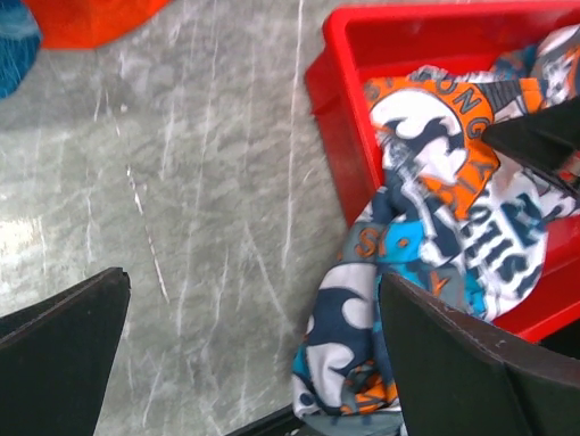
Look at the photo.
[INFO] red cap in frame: no
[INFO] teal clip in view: no
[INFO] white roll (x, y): no white roll in view
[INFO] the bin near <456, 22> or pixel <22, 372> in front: pixel <22, 372>
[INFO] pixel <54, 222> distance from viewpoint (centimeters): 30
